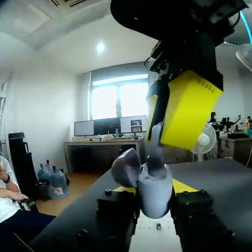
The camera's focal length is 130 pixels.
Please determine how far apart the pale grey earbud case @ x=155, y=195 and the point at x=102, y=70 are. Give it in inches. Just about 140.7 in.
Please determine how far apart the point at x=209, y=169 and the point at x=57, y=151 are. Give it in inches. Just about 110.8 in.
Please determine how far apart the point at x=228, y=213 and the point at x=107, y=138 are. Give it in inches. Just about 91.1 in.
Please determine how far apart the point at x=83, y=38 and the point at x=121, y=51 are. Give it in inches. Just about 35.8 in.
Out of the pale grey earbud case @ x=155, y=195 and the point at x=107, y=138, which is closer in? The closer one is the pale grey earbud case @ x=155, y=195.
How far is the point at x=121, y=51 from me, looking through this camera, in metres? The camera is 2.433 m from the point at x=121, y=51.
